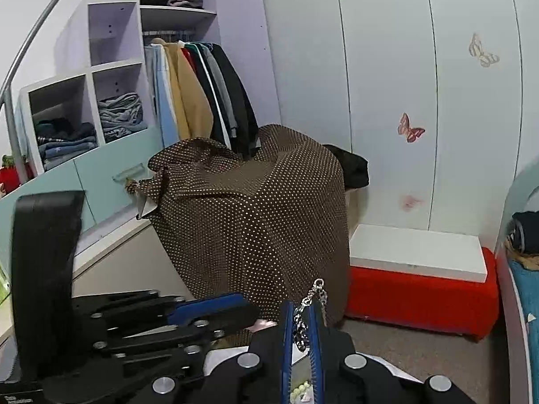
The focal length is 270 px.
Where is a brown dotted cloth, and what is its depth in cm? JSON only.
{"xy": [258, 226], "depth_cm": 66.4}
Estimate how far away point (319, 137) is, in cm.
125.7
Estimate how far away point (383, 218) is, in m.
1.341
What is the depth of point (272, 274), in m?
0.708
